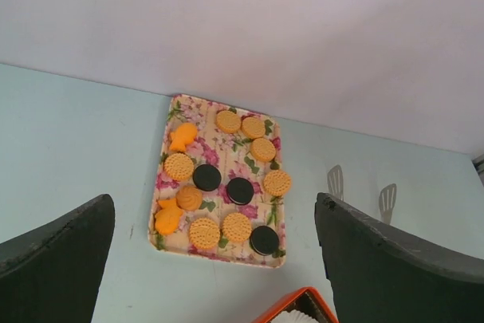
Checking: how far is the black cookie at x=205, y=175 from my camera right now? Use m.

0.555

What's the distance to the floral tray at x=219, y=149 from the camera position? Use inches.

23.8

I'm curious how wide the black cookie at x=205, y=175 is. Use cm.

4.6

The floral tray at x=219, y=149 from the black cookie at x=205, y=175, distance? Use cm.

7.0

